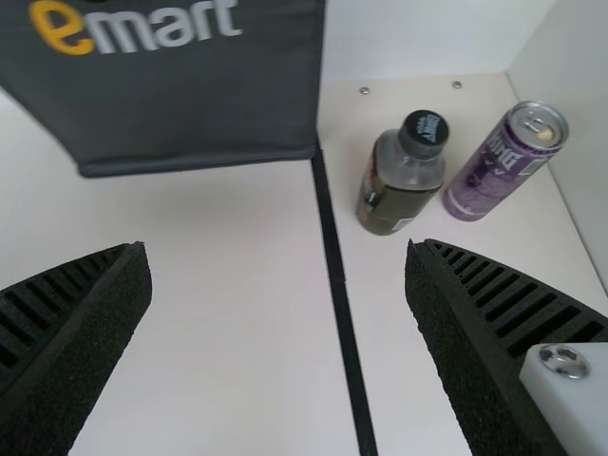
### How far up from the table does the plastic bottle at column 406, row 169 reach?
around 166 mm

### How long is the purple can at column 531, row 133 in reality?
around 154 mm

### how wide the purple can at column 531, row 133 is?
around 54 mm

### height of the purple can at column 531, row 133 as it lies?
around 153 mm

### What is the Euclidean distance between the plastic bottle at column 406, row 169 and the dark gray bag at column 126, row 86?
around 265 mm

